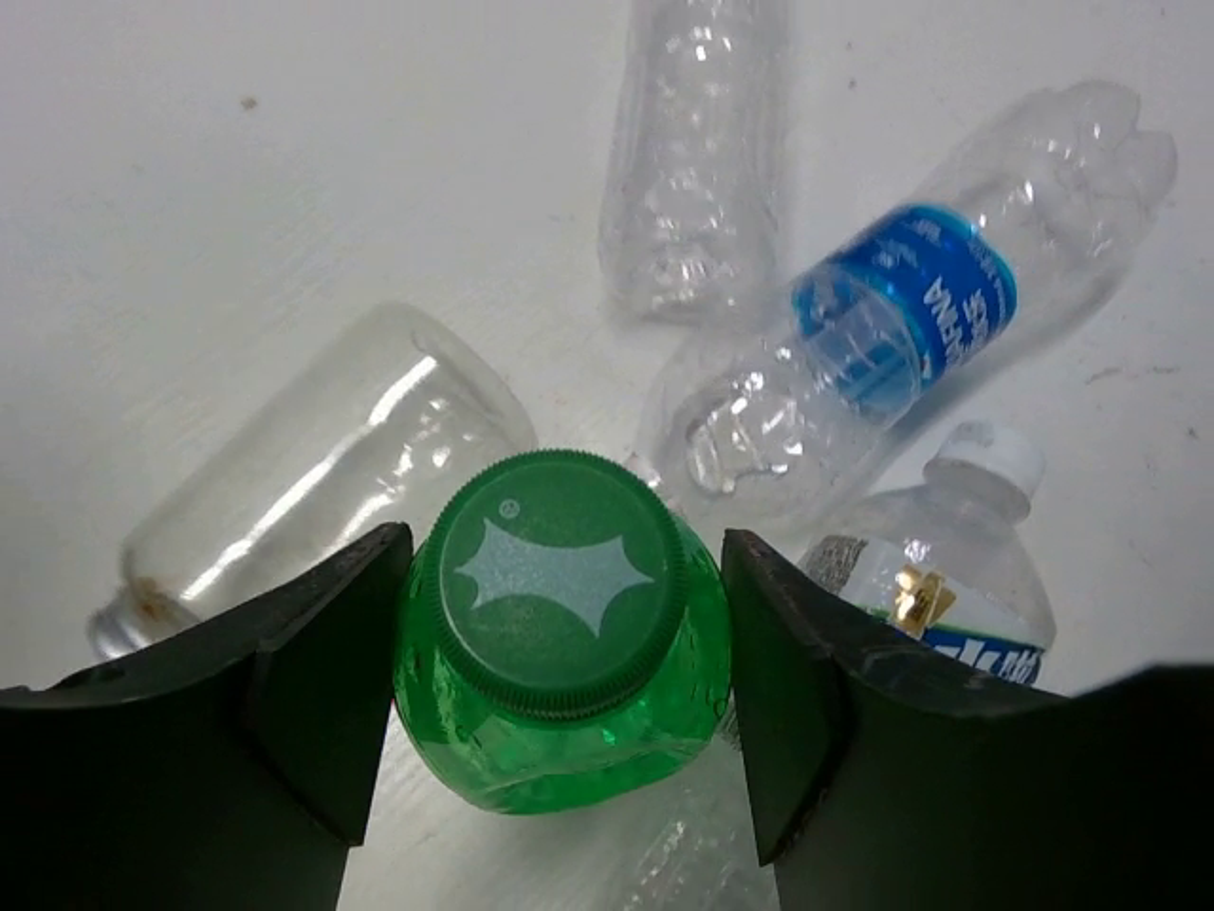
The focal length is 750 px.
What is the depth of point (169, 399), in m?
0.284
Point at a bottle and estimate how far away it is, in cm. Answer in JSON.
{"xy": [399, 412], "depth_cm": 28.0}
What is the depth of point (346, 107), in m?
0.327
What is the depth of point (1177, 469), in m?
0.266
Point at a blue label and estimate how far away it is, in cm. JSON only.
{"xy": [920, 255], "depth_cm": 22.6}
